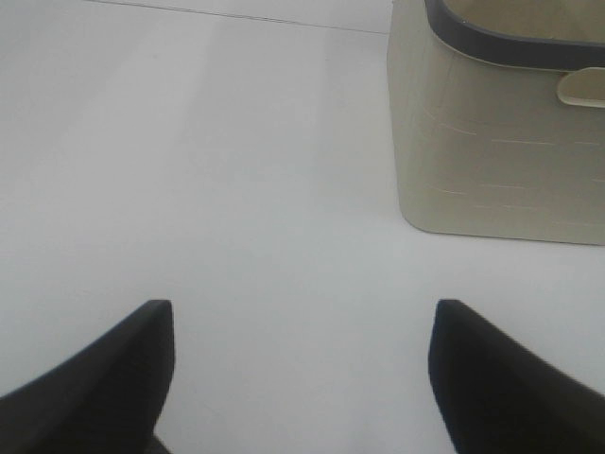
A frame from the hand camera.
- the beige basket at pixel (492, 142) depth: 336 millimetres.
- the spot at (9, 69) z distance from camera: 564 millimetres.
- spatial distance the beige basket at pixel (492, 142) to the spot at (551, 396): 288 millimetres.
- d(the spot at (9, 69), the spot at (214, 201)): 324 millimetres.
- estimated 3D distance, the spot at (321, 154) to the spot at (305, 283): 159 millimetres.
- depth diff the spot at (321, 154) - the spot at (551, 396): 427 millimetres.
